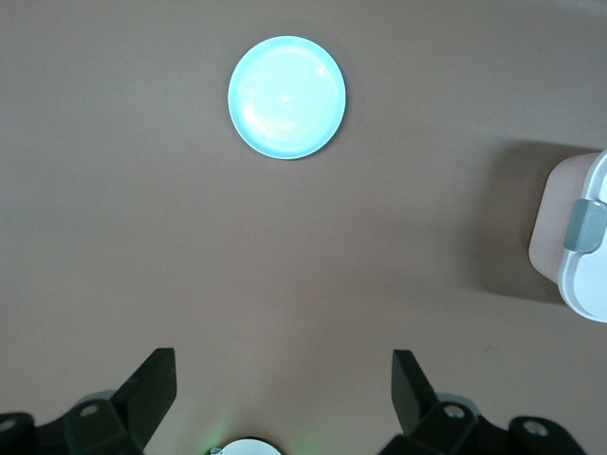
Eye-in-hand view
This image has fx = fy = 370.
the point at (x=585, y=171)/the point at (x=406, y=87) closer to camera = point at (x=585, y=171)
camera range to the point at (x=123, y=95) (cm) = 60.7
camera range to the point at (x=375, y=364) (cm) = 66.3
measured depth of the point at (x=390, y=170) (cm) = 59.9
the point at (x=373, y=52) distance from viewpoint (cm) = 56.9
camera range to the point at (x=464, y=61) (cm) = 56.2
